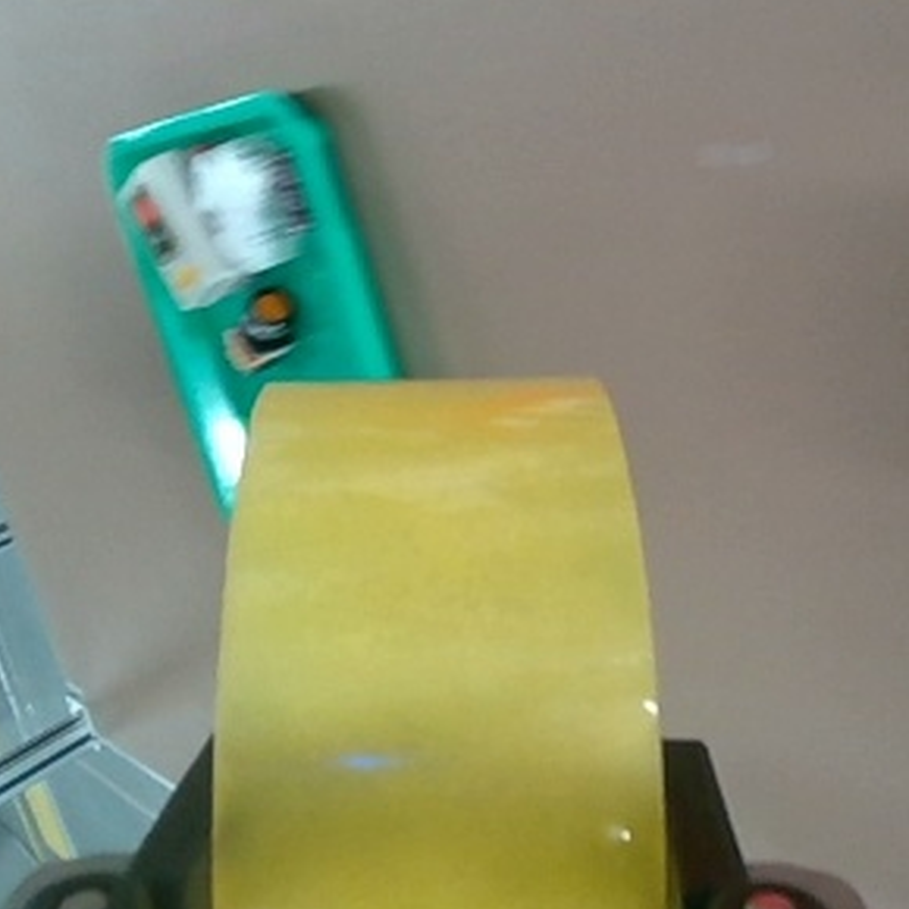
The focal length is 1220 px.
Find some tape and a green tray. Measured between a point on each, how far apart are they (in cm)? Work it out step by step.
Tape: pixel (437, 778), depth ≈ 13.4 cm
Green tray: pixel (340, 318), depth ≈ 79.9 cm
Difference across the image ≈ 14.5 cm
Depth difference = 79.9 − 13.4 = 66.5 cm
Straight-line distance = √(difference across the image² + depth difference²) = √(14.5² + 66.5²) = 68.1 cm
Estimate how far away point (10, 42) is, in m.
1.00
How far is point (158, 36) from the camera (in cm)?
84.7
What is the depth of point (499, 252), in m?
0.68
